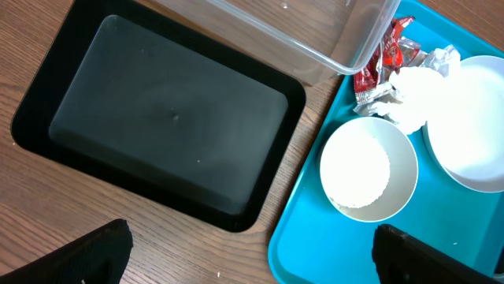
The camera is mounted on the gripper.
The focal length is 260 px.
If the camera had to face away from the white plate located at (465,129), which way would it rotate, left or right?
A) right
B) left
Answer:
B) left
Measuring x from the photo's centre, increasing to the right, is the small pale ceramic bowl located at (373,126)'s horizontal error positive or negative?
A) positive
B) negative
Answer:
A) positive
